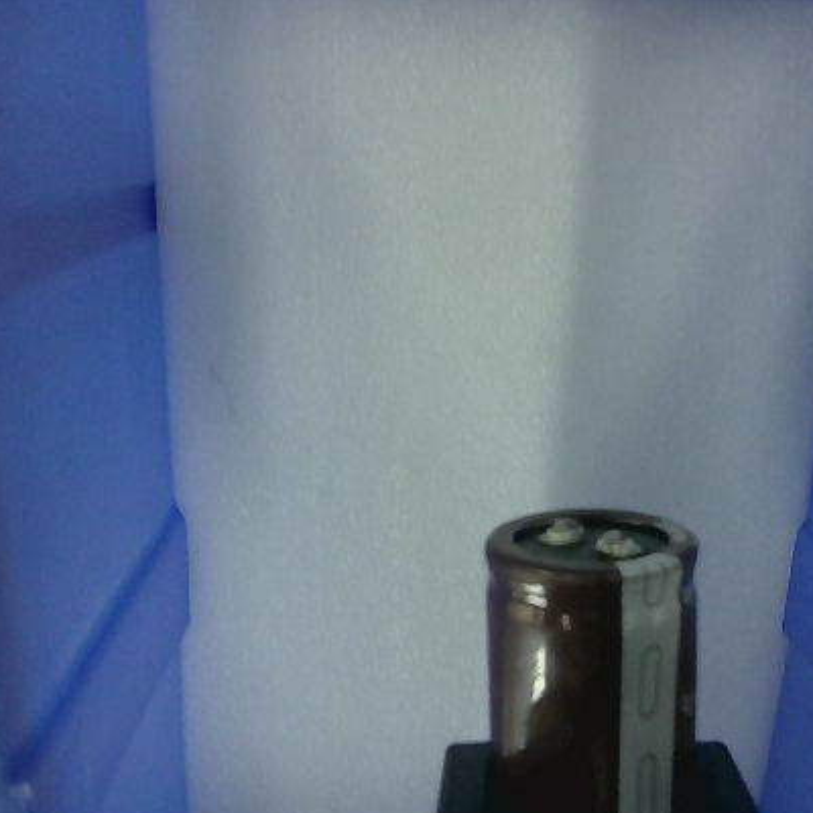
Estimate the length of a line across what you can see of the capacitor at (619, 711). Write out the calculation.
Physical size ≈ 3.0 cm
Endpoints: (492, 711), (694, 711)
Size in the image = 694 - 492 = 202 px
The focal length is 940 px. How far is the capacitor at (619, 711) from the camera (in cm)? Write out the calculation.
Depth = focal length × physical size / size in the image = 940 × 3.0 / 202 = 14.0 cm
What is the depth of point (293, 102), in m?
0.22
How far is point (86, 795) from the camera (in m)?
0.19
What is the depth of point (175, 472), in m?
0.24
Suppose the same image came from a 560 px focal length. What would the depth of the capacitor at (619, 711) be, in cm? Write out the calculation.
Depth = focal length × physical size / size in the image = 560 × 3.0 / 202 = 8.3 cm
